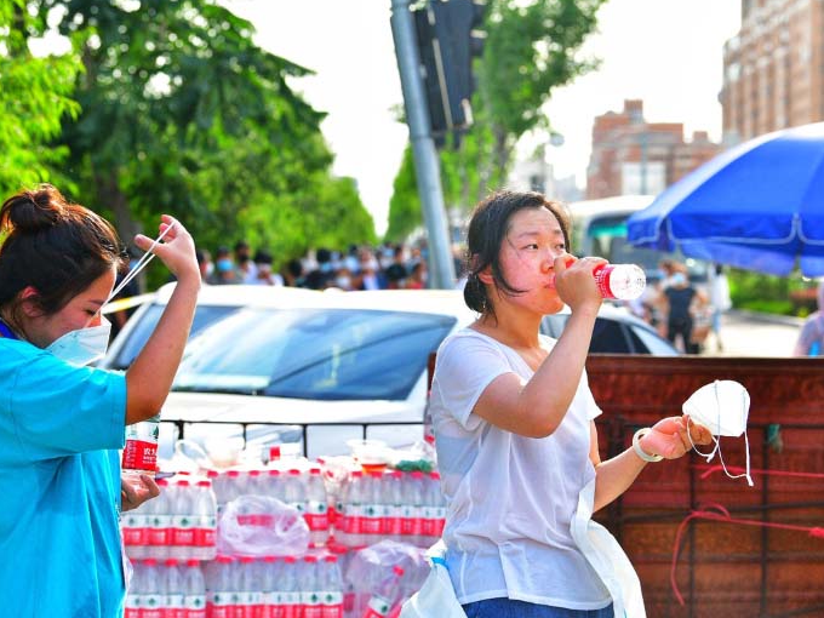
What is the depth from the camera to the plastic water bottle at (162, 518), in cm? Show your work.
Opposite edges: (162, 479), (158, 558)
Actual size parallel to the image plane ≈ 26.5 cm
Apparent size = √((162 - 158)² + (558 - 479)²) = 79 px
Focal length ≈ 1410 px
Distance from the camera = focal length · actual size / apparent size = 1410 · 26.5 / 79 = 473.0 cm
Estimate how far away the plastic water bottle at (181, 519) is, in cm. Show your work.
Opposite edges: (183, 479), (181, 559)
Actual size parallel to the image plane ≈ 26.8 cm
Apparent size = √((183 - 181)² + (559 - 479)²) = 80 px
Distance from the camera = focal length · actual size / apparent size = 1410 · 26.8 / 80 = 472.4 cm
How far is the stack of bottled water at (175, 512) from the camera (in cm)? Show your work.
Opposite edges: (122, 517), (217, 517)
Actual size parallel to the image plane ≈ 31.8 cm
Apparent size = 217 - 122 = 95 px
Distance from the camera = focal length · actual size / apparent size = 1410 · 31.8 / 95 = 472.0 cm
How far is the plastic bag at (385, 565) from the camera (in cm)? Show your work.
Opposite edges: (347, 568), (429, 568)
Actual size parallel to the image plane ≈ 27.8 cm
Apparent size = 429 - 347 = 82 px
Distance from the camera = focal length · actual size / apparent size = 1410 · 27.8 / 82 = 478.0 cm
